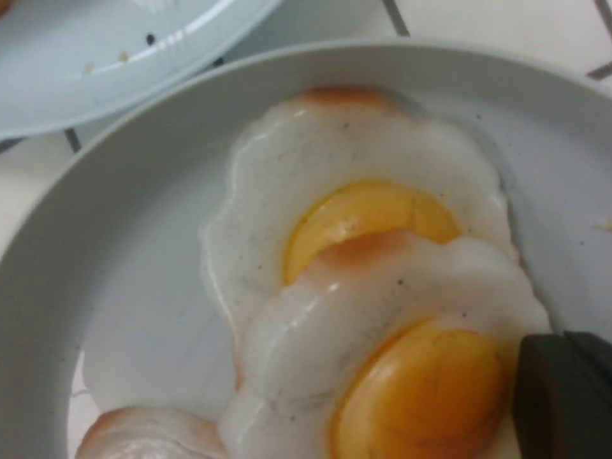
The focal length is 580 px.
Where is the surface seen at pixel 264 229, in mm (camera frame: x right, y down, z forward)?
(-9, 0, 128)

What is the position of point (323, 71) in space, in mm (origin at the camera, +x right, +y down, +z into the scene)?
(4, -32, 117)

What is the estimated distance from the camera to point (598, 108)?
11.0 centimetres

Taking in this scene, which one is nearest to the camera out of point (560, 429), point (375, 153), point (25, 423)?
point (560, 429)

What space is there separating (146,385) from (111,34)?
84 mm

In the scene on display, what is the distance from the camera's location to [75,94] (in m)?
0.14

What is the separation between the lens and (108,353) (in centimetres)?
14.4

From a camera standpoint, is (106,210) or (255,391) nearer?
(255,391)

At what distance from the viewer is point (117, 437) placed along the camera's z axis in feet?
0.47

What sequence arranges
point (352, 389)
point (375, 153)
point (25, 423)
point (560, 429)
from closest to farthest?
1. point (560, 429)
2. point (352, 389)
3. point (375, 153)
4. point (25, 423)

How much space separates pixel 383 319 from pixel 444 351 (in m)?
0.01

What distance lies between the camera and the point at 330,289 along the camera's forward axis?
0.10m

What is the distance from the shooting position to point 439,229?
0.400ft

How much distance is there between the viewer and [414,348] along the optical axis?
101 mm

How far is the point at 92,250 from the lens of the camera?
0.14 m

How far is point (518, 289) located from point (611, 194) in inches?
1.30

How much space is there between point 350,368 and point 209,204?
0.05 metres

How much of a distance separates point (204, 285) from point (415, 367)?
0.192 ft

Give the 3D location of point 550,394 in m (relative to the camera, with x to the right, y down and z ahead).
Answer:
(0.038, 0.026, 0.089)

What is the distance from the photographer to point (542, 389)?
0.09 metres

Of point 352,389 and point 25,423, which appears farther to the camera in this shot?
point 25,423

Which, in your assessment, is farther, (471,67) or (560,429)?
(471,67)

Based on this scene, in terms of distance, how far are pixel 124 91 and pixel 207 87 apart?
24mm
